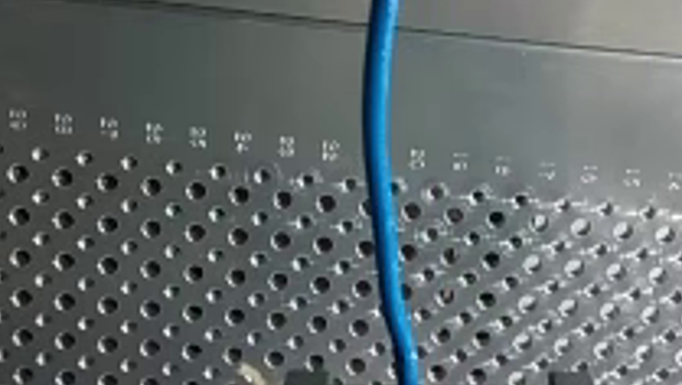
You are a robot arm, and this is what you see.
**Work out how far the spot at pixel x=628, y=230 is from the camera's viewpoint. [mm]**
Around 454 millimeters.

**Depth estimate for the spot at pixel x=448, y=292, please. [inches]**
It's 18.4 inches away.

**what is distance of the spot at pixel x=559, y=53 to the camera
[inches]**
About 17.2 inches.

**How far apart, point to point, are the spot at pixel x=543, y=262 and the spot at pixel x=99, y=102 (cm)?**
Estimated: 21.5 centimeters.

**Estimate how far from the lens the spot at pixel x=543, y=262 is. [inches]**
Its depth is about 18.0 inches.

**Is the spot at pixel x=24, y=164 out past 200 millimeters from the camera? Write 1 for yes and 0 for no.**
1

